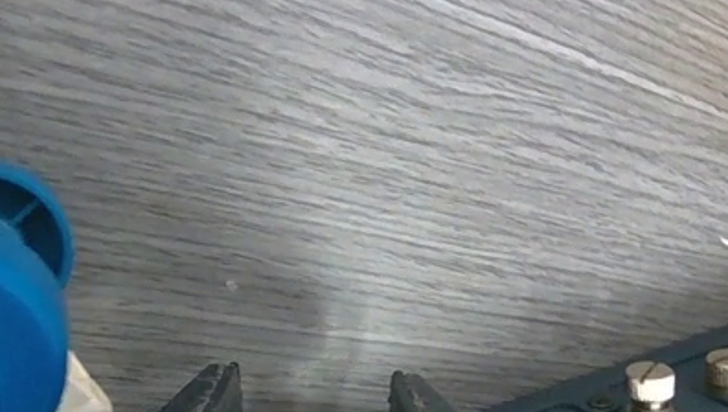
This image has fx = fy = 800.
The distance between the lens and the back edge carrying brass screws at (x=649, y=383) is 165 mm.
The spot at (x=135, y=190) sits 142 mm from the camera.
Relative to the camera, the spot at (x=592, y=286) sits at a depth of 191 mm.
